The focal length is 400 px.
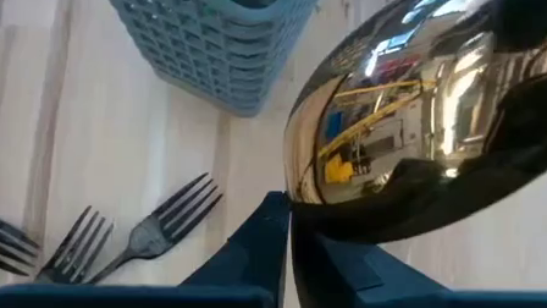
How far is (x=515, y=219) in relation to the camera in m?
0.28

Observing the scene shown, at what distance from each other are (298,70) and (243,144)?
0.07m

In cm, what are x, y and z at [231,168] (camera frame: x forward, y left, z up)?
(27.3, 3.0, -1.0)

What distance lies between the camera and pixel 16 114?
10.45 inches

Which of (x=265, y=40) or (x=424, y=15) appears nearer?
(x=424, y=15)

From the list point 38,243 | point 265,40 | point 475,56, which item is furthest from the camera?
point 38,243

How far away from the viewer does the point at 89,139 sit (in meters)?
0.27

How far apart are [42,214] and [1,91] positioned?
9.4cm

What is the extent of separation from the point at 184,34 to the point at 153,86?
0.310 ft

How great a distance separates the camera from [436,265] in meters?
0.27

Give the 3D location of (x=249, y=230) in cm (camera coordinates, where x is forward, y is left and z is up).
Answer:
(8.0, 0.5, -1.5)

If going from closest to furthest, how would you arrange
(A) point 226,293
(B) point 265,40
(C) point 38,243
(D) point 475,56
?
(A) point 226,293, (D) point 475,56, (B) point 265,40, (C) point 38,243

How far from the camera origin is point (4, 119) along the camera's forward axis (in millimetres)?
264

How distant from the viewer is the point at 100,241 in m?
0.26

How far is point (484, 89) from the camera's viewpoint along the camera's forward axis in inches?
2.60

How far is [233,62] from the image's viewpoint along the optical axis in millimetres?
200

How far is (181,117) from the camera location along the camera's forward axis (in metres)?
0.28

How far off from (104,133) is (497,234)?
10.98 inches

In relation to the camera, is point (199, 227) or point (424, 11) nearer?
point (424, 11)

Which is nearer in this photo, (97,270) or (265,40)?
(265,40)

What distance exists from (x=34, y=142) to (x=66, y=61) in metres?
0.06

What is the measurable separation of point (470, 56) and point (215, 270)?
55 millimetres

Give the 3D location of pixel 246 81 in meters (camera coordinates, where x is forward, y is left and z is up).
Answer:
(0.218, 0.016, 0.040)
